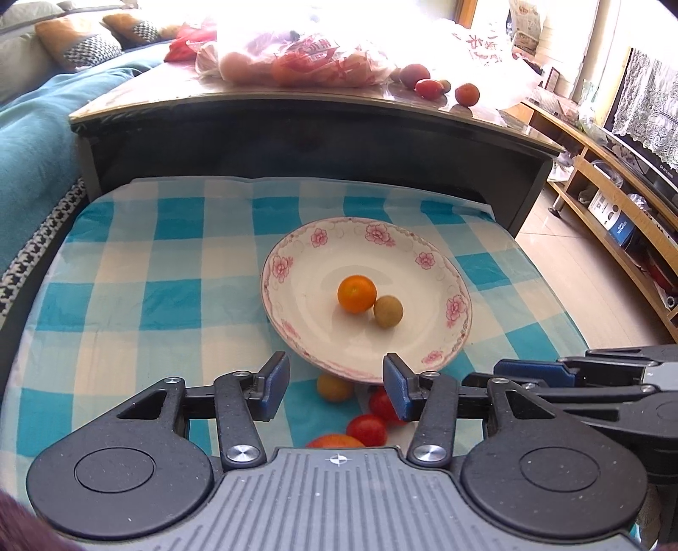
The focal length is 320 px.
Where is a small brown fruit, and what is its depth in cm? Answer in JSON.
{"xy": [389, 313], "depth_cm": 25.5}
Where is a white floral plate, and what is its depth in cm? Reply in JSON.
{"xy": [304, 268], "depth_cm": 29.2}
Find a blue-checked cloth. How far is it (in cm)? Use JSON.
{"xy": [149, 291], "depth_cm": 25.2}
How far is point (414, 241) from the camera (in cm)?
31.9
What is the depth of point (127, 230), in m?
0.287
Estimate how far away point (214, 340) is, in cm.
23.8
